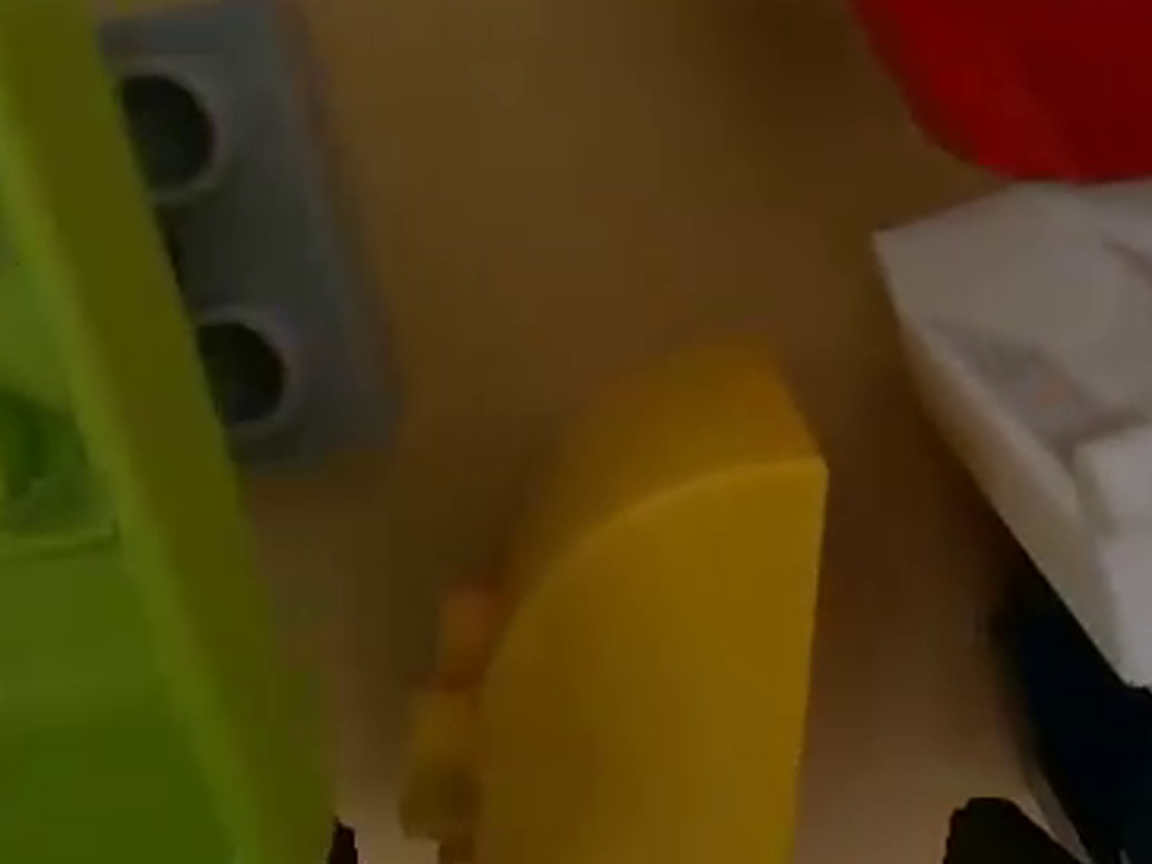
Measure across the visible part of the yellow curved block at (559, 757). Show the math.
Actual size ~ 2.7 cm
Edge pixels: (406, 744), (800, 778)
Apparent size = sqrt((800 - 406)**2 + (778 - 744)**2) = 395 px
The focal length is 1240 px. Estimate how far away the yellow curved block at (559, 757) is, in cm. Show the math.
Depth = focal length * actual size / apparent size = 1240 * 2.7 / 395 = 8.5 cm
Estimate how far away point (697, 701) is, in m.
0.08
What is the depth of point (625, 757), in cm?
7.8
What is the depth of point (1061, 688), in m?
0.10
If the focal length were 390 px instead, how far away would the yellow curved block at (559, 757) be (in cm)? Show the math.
Depth = focal length * actual size / apparent size = 390 * 2.7 / 395 = 2.7 cm
